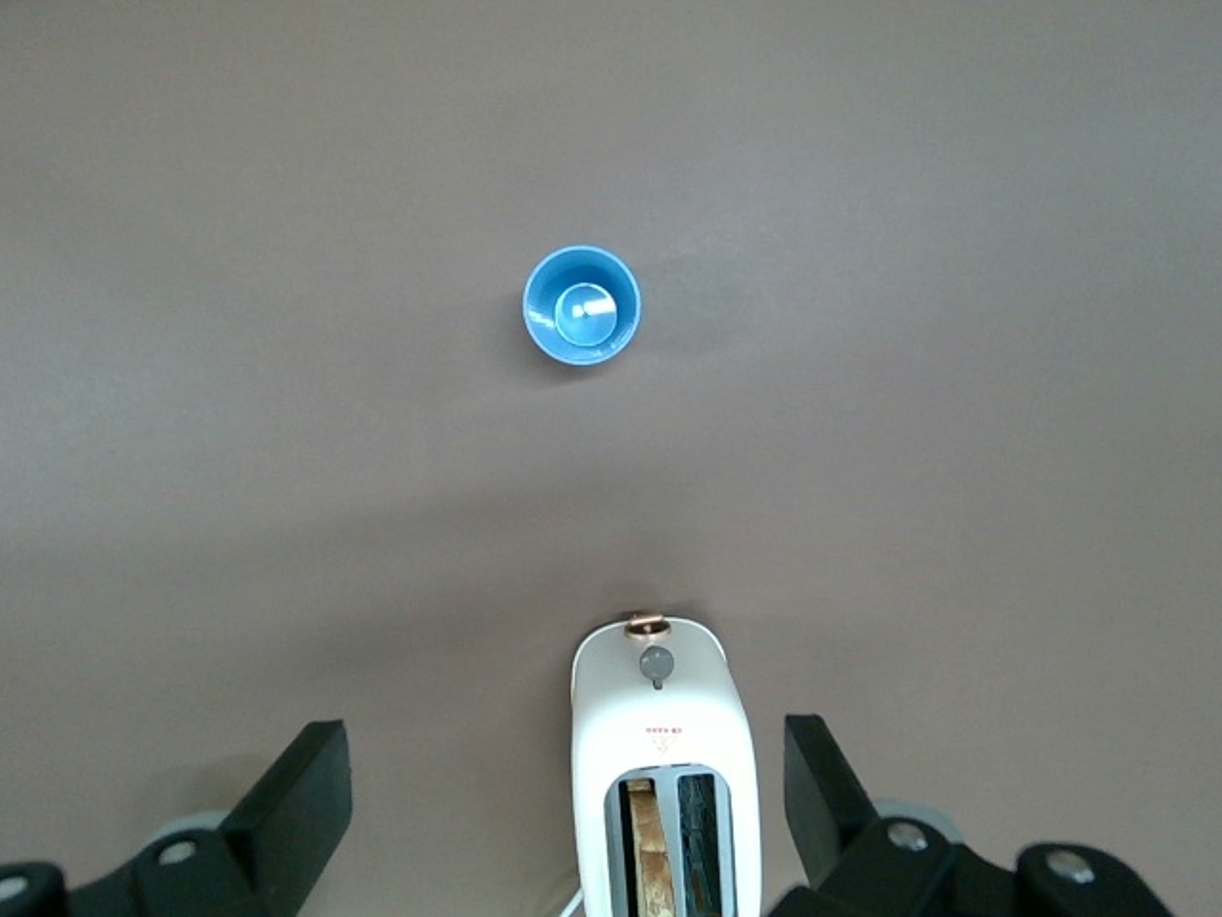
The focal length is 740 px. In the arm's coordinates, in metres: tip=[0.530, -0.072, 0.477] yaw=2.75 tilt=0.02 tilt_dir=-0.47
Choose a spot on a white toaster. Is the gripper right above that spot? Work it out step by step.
White toaster: at (663, 755)
Spot straight below the gripper: (606, 467)
Error right in the image ≈ 0.040 m
Error up in the image ≈ -0.181 m
Image right, in the arm's axes = (cos(yaw), sin(yaw)) = (cos(2.75), sin(2.75)) = (-0.924, 0.382)
Image up, in the arm's axes = (-sin(yaw), cos(yaw)) = (-0.382, -0.924)
Move = error right * image right + error up * image up = 0.040 * (-0.924, 0.382) + (-0.181) * (-0.382, -0.924) = (0.032, 0.183) m
Goal = tip + move = (0.530, -0.072) + (0.032, 0.183) = (0.562, 0.111) m
Distance to move = sqrt(0.032^2 + 0.183^2) = 0.186 m
Lined up (within 0.02 m)? 0.186 >= 0.02, so no
